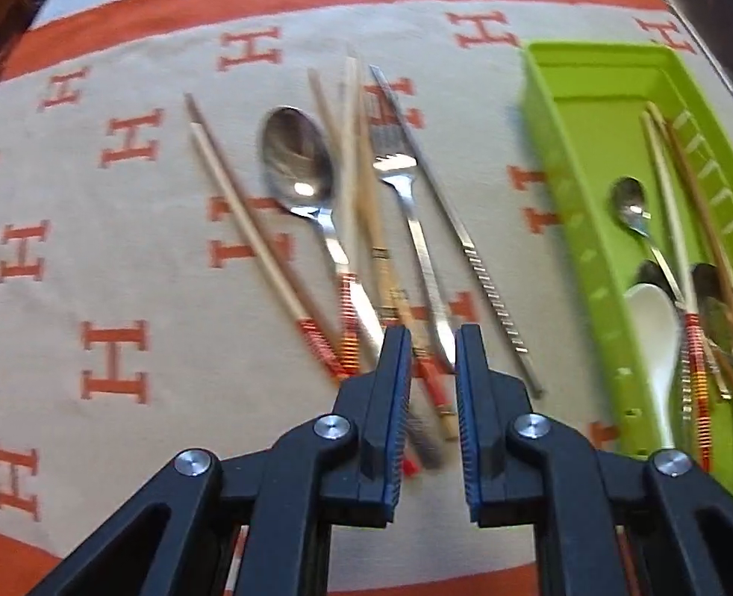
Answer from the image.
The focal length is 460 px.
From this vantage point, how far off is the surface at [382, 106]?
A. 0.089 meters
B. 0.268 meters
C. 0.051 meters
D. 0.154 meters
B.
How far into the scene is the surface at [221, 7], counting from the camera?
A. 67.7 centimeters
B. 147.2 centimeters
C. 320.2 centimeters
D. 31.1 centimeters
D.
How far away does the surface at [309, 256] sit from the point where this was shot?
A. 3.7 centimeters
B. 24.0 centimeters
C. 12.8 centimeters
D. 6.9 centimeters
B.
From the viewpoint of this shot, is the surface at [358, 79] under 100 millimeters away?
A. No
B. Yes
A.
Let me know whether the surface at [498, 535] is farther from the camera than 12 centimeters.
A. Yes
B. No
A.
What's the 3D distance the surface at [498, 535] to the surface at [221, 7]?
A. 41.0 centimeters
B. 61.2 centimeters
A.
